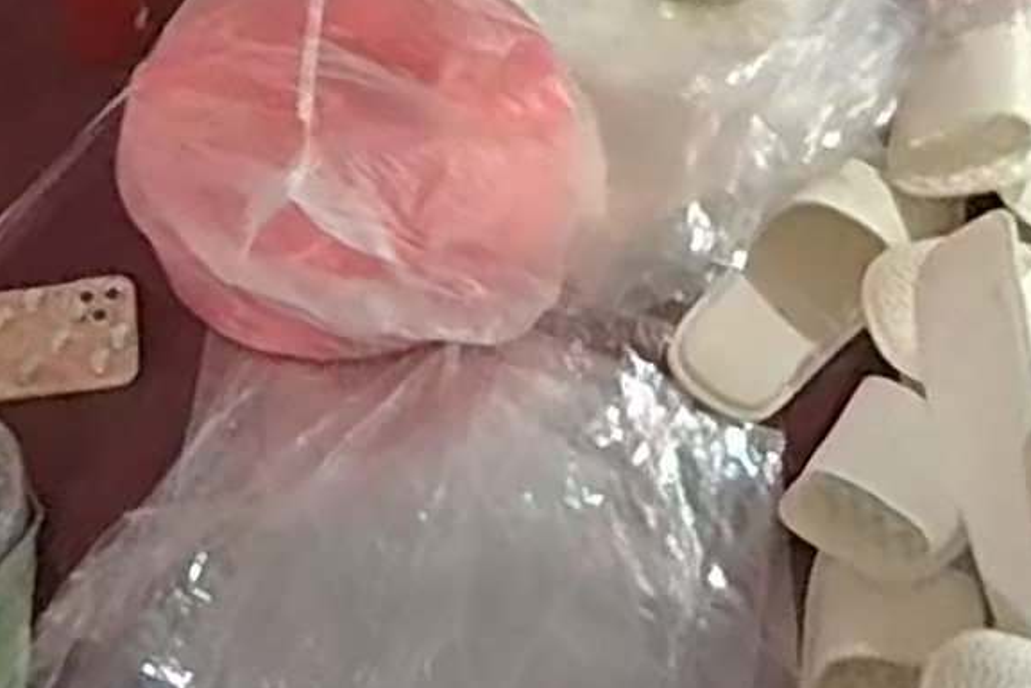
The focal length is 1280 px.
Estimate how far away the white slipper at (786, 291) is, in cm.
88.1
